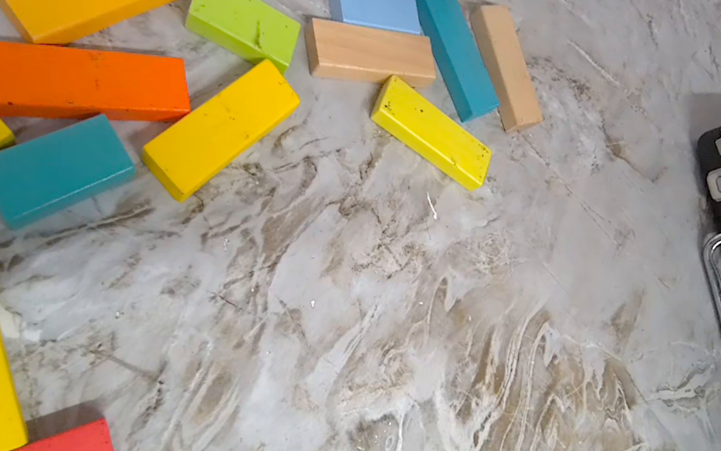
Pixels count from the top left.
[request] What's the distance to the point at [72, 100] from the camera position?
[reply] It's about 26.2 centimeters away.
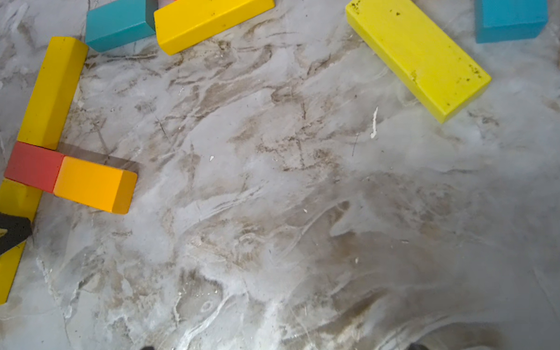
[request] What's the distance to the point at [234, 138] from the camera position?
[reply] It's about 21.7 centimeters away.
